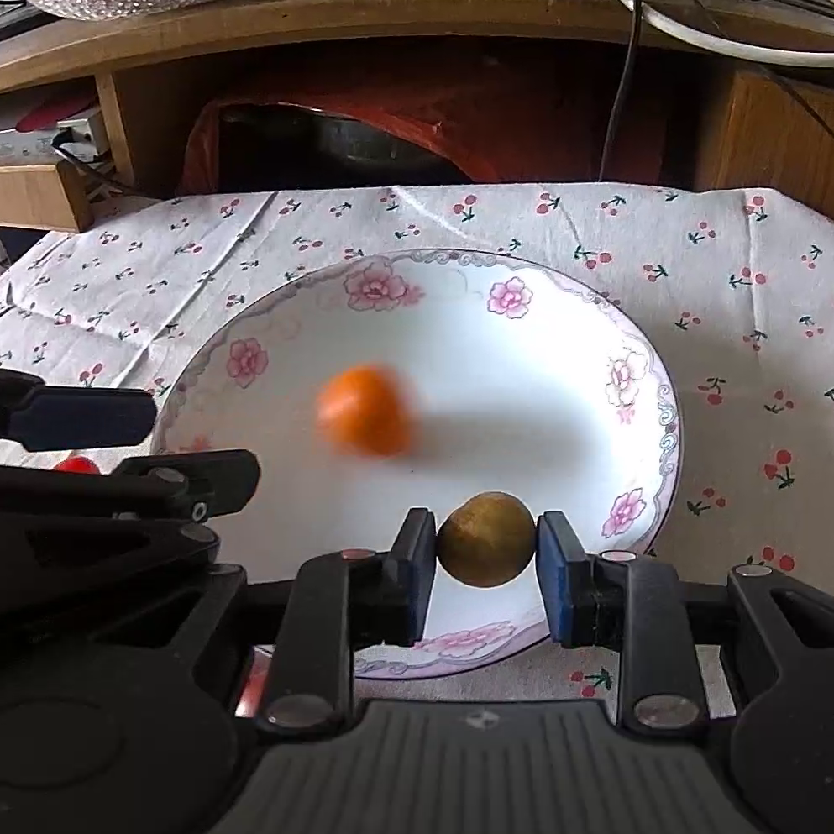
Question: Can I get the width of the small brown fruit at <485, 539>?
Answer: 0.023 meters.

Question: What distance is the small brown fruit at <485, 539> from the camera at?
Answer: 0.135 meters.

